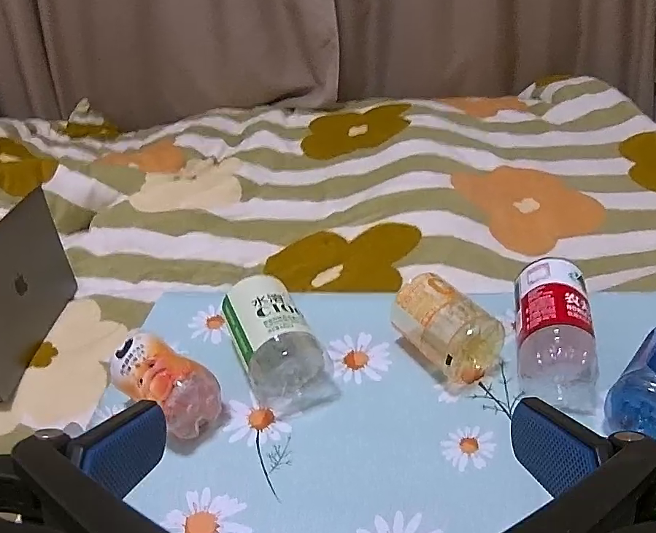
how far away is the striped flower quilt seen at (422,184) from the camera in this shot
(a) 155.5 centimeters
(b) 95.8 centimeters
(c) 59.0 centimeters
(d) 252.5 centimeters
b
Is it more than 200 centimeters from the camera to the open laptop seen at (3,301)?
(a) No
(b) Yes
a
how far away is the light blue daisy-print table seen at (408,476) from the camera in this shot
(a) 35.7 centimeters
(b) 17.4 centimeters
a
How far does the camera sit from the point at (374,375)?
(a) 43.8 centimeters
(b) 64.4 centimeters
a
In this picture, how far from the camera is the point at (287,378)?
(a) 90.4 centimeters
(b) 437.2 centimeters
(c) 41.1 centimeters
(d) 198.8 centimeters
c
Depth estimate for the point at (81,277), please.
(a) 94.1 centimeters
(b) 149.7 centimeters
a
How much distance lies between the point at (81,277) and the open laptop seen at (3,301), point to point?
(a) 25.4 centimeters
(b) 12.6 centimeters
a
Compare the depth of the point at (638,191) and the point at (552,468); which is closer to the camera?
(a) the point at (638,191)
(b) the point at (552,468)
b
